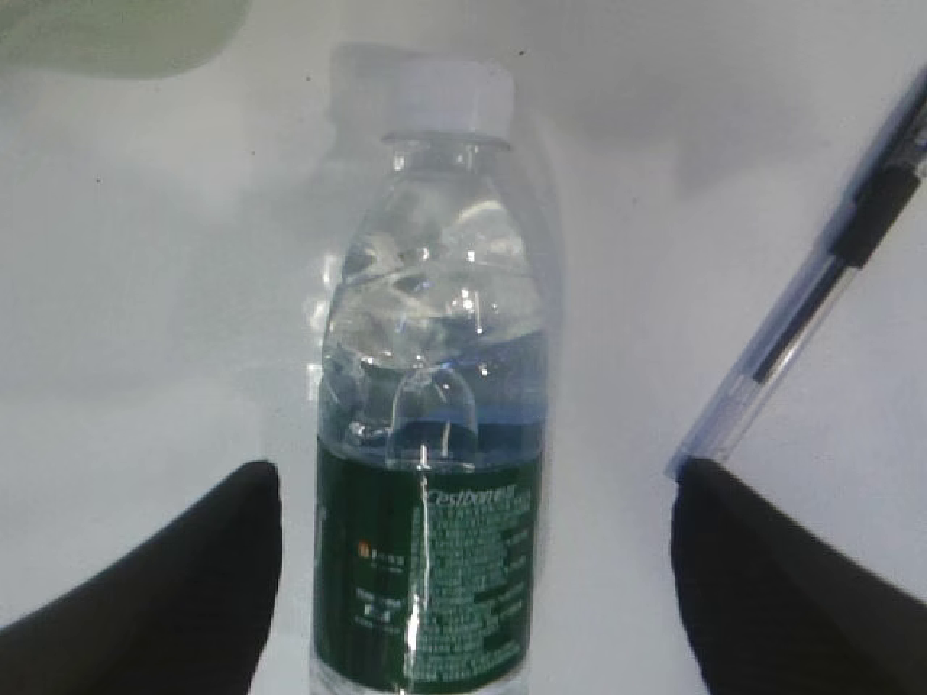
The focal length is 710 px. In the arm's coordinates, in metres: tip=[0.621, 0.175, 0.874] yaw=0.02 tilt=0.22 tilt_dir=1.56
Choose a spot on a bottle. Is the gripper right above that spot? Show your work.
Bottle: pixel (432, 436)
Going straight down, the gripper lands at: (473, 433)
Error right in the picture ~ -0.009 m
Error up in the picture ~ 0.000 m
Picture right, in the arm's axes = (cos(yaw), sin(yaw)) = (cos(0.02), sin(0.02)) = (1.000, 0.020)
Picture up, in the arm's axes = (-sin(yaw), cos(yaw)) = (-0.020, 1.000)
Move = error right * picture right + error up * picture up = -0.009 * (1.000, 0.020) + 0.000 * (-0.020, 1.000) = (-0.009, 0.000) m
Goal = tip + move = (0.621, 0.175) + (-0.009, 0.000) = (0.612, 0.175) m
Distance to move = sqrt((-0.009)**2 + 0.000**2) = 0.009 m
Lined up (within 0.02 m)? 0.009 < 0.02, so yes
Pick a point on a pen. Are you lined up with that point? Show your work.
Pen: pixel (811, 304)
Going straight down, the gripper lands at: (473, 433)
Error right in the picture ~ 0.101 m
Error up in the picture ~ 0.024 m
Picture right, in the arm's axes = (cos(yaw), sin(yaw)) = (cos(0.02), sin(0.02)) = (1.000, 0.020)
Picture up, in the arm's axes = (-sin(yaw), cos(yaw)) = (-0.020, 1.000)
Move = error right * picture right + error up * picture up = 0.101 * (1.000, 0.020) + 0.024 * (-0.020, 1.000) = (0.101, 0.026) m
Goal = tip + move = (0.621, 0.175) + (0.101, 0.026) = (0.722, 0.201) m
Distance to move = sqrt(0.101**2 + 0.026**2) = 0.104 m
Lined up (within 0.02 m)? 0.104 >= 0.02, so no
